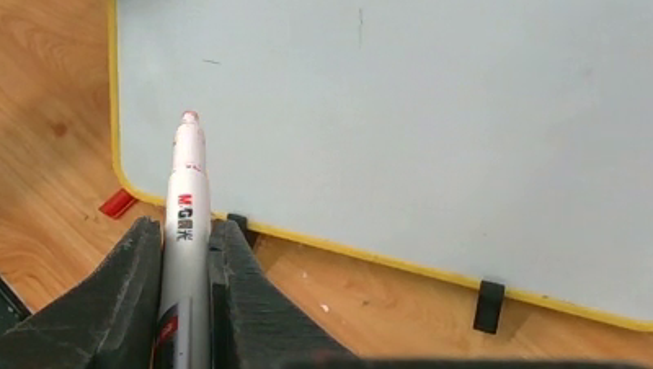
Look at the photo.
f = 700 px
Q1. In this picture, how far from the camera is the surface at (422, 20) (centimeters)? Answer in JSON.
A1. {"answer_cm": 37.5}

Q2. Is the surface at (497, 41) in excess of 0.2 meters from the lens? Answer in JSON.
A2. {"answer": true}

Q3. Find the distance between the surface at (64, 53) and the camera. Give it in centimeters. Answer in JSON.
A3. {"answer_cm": 60.8}

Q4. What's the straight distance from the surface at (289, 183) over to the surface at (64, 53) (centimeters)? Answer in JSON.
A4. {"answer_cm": 29.7}

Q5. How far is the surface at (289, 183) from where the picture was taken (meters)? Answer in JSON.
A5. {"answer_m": 0.441}

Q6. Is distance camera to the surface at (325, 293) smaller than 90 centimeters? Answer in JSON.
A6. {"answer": true}

